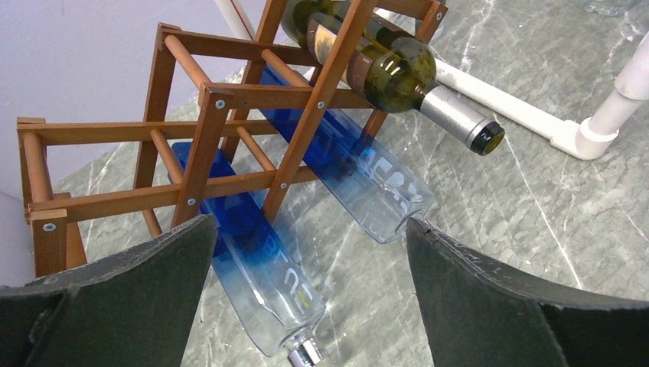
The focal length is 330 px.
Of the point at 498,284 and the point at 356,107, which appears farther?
the point at 356,107

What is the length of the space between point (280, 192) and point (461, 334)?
306 millimetres

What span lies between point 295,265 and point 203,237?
0.730 feet

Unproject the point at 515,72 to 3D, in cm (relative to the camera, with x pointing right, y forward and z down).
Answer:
(27.2, 46.4, -16.1)

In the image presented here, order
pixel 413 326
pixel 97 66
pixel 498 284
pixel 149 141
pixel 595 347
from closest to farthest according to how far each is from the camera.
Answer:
pixel 595 347 → pixel 498 284 → pixel 413 326 → pixel 149 141 → pixel 97 66

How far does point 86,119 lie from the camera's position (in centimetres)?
56.6

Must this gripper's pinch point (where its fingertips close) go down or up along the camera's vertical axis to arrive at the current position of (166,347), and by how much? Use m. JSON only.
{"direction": "down", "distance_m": 0.034}

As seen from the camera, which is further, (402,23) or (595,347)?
(402,23)

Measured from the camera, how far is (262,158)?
0.391 m

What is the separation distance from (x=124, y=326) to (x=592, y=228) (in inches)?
16.93

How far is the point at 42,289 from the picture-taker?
6.6 centimetres

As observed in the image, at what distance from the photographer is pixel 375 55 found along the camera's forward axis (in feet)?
0.985

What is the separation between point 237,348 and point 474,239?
0.304m

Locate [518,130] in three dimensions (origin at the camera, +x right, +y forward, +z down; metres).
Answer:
(0.251, 0.422, -0.071)

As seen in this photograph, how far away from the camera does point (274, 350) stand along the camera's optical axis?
305mm

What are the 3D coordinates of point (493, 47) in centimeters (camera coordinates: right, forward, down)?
(25.6, 49.4, -20.8)

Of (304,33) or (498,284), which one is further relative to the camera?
(304,33)

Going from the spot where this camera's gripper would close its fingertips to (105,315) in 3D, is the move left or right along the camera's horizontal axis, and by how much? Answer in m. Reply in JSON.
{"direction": "left", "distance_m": 0.043}

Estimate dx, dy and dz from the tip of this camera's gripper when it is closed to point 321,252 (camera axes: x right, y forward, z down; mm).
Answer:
(3, 268, 67)

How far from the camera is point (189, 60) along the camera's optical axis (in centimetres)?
28.5

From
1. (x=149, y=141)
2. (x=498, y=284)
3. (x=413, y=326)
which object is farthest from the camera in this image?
(x=149, y=141)

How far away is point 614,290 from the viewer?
0.320 metres

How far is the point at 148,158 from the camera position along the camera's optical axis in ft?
1.291

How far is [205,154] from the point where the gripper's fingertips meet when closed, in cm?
16.9

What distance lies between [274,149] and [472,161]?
0.918 feet

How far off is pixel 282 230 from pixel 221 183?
140mm

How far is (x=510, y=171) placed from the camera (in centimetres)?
40.0
